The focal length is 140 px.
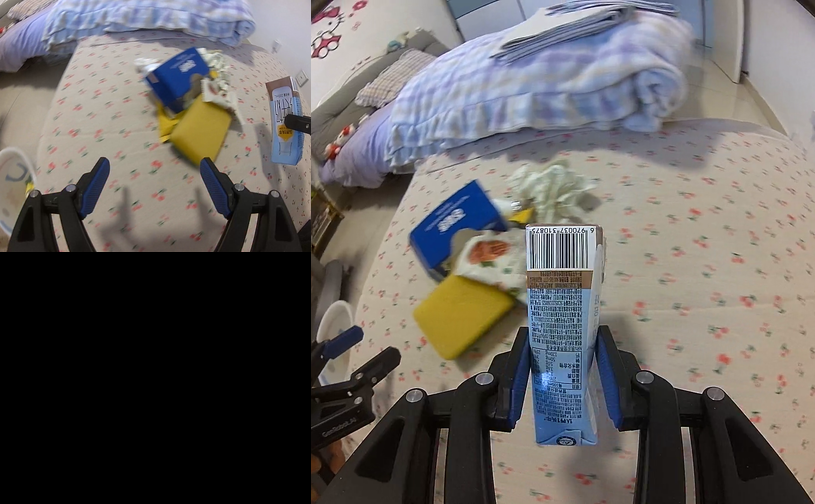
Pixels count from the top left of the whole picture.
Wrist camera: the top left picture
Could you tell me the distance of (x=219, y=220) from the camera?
138mm

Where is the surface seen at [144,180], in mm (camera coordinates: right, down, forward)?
(-13, 67, 162)

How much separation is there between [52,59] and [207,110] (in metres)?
0.96

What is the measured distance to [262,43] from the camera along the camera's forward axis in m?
0.82

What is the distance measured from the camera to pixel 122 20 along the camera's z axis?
0.26 meters

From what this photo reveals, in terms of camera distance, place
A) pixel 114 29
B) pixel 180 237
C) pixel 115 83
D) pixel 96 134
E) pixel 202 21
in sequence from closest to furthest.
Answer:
pixel 180 237 → pixel 96 134 → pixel 115 83 → pixel 202 21 → pixel 114 29

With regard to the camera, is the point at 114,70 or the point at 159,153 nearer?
the point at 159,153

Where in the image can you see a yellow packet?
(202, 132)

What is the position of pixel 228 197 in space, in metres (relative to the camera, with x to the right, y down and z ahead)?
(0.042, 0.042, 0.065)

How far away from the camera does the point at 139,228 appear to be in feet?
0.43

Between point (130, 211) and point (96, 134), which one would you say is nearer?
point (130, 211)

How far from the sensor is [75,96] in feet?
0.70

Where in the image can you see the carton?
(281,147)

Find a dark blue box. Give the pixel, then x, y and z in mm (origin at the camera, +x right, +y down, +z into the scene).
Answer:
[176,76], at (26, -63, 166)

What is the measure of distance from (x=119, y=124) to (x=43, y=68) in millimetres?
978

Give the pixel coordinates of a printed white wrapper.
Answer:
(217,93)

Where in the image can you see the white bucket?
(6, 189)

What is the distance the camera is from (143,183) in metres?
0.16

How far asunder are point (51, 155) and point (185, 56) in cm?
24.1

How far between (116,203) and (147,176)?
5.2 centimetres

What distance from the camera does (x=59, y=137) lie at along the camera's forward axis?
17.6 centimetres

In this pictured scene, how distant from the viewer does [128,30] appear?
0.983 ft
